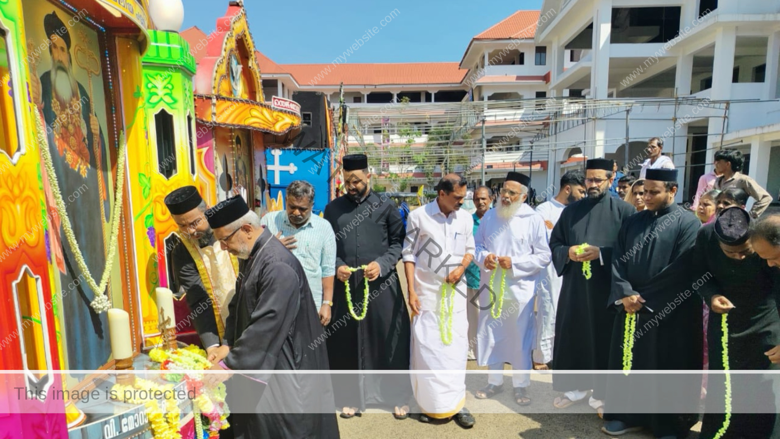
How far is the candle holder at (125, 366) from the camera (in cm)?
231.8
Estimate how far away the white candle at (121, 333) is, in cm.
221.5
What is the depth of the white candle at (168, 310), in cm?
264.5
